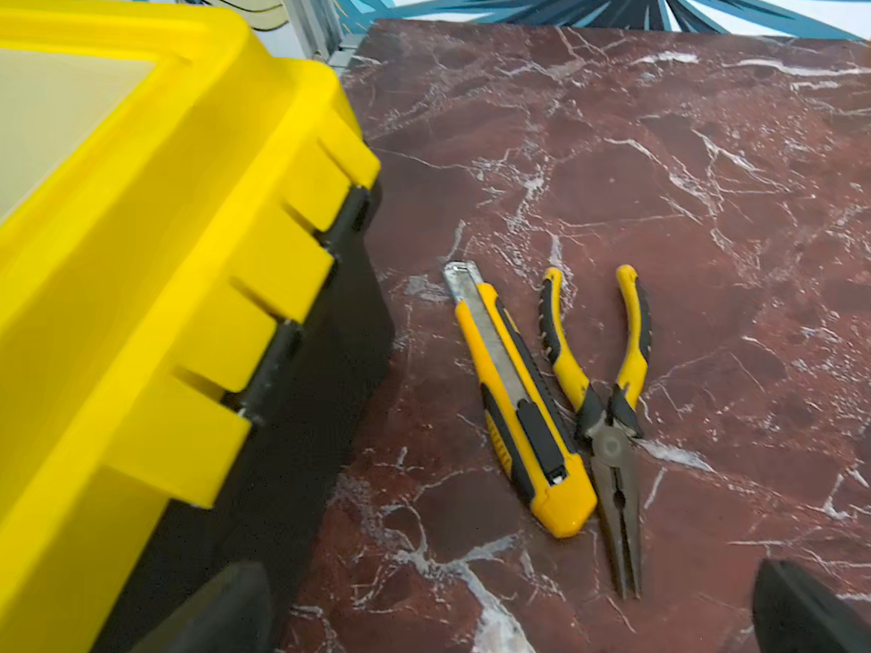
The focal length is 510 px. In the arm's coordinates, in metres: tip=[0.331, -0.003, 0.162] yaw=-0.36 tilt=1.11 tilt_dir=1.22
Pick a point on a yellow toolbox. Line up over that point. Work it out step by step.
Yellow toolbox: pixel (80, 194)
Where the gripper would land: (515, 652)
Gap right in the image ≈ -0.102 m
Gap up in the image ≈ 0.074 m
Image right, in the arm's axes = (cos(yaw), sin(yaw)) = (cos(-0.36), sin(-0.36)) = (0.936, -0.352)
Image up, in the arm's axes = (-sin(yaw), cos(yaw)) = (0.352, 0.936)
Move = gap right * image right + gap up * image up = -0.102 * (0.936, -0.352) + 0.074 * (0.352, 0.936) = (-0.069, 0.105) m
Target = tip + move = (0.331, -0.003) + (-0.069, 0.105) = (0.262, 0.102) m
Length of the move = sqrt((-0.069)^2 + 0.105^2) = 0.126 m
Lined up before the move (within 0.02 m)? 0.126 >= 0.02, so no
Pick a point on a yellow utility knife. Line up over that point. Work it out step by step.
Yellow utility knife: pixel (528, 433)
Where the gripper would land: (515, 652)
Gap right in the image ≈ 0.007 m
Gap up in the image ≈ 0.082 m
Image right, in the arm's axes = (cos(yaw), sin(yaw)) = (cos(-0.36), sin(-0.36)) = (0.936, -0.352)
Image up, in the arm's axes = (-sin(yaw), cos(yaw)) = (0.352, 0.936)
Move = gap right * image right + gap up * image up = 0.007 * (0.936, -0.352) + 0.082 * (0.352, 0.936) = (0.035, 0.074) m
Target = tip + move = (0.331, -0.003) + (0.035, 0.074) = (0.366, 0.071) m
Length of the move = sqrt(0.035^2 + 0.074^2) = 0.082 m
Lined up before the move (within 0.02 m)? 0.082 >= 0.02, so no
